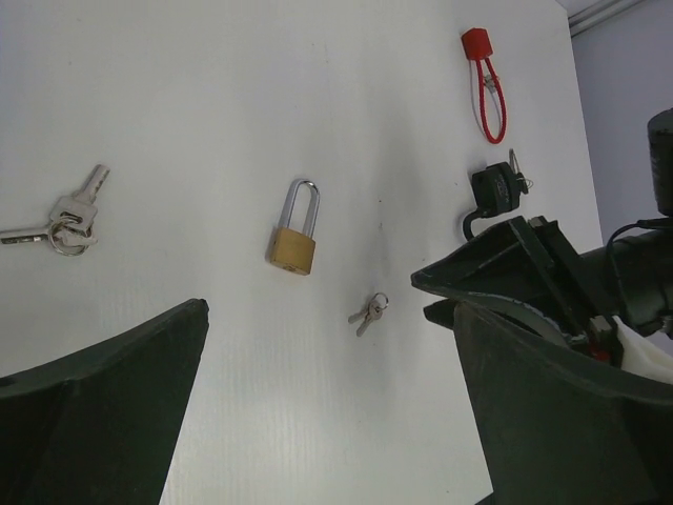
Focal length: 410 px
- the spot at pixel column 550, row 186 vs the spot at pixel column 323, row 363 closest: The spot at pixel column 323, row 363
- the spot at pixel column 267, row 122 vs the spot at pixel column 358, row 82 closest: The spot at pixel column 267, row 122
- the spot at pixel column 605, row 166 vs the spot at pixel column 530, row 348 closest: The spot at pixel column 530, row 348
